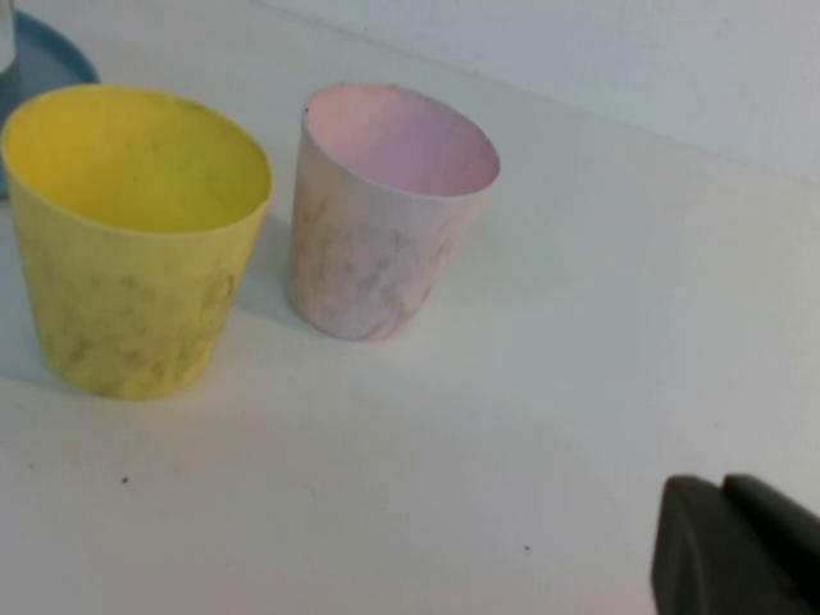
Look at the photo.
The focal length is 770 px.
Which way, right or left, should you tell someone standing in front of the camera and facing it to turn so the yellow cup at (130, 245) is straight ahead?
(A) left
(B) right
B
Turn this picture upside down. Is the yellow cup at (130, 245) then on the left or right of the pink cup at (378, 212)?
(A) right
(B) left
A
